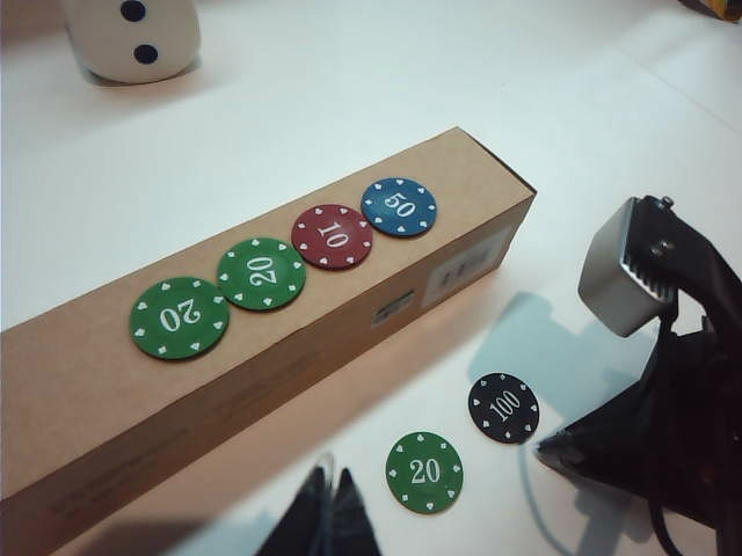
how wide the black chip at pixel (503,405) is?

approximately 39 mm

which of the box and the black chip at pixel (503,405) does the camera see from farther away

the black chip

Estimate the real-world distance between the box at pixel (104,419) and the black chip at pixel (503,405).

approximately 193 mm

